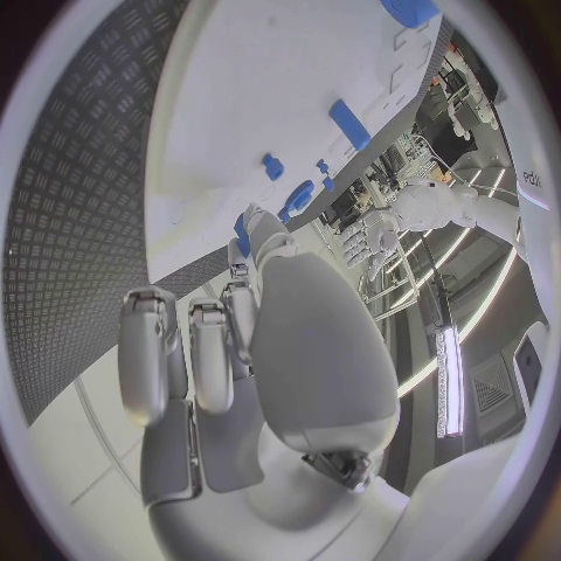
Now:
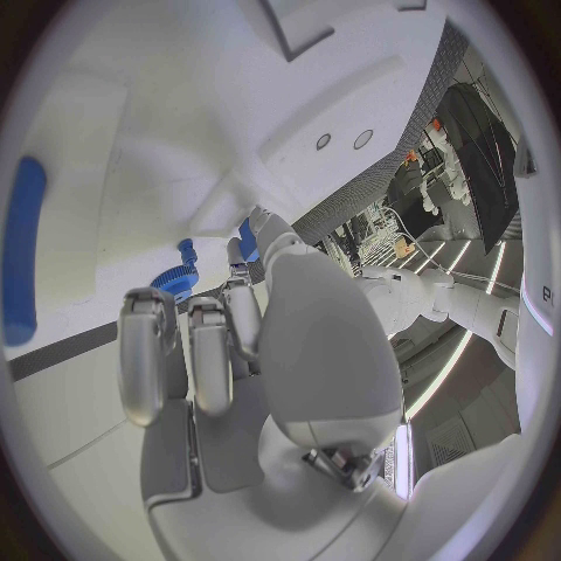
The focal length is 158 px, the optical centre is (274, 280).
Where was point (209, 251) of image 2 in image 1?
[318, 171]
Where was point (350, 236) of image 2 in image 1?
[387, 165]
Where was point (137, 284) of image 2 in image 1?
[282, 192]
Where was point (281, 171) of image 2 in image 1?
[363, 121]
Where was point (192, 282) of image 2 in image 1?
[308, 192]
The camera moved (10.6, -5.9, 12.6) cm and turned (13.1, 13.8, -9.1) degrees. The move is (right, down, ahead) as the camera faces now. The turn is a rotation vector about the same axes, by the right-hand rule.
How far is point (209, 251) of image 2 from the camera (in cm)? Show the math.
In image 1: (318, 171)
Lens distortion: too large to triangulate
Depth by eye: about 17.3 cm
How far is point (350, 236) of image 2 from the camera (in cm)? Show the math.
In image 1: (387, 165)
Lens distortion: too large to triangulate
Depth by eye: about 69.0 cm
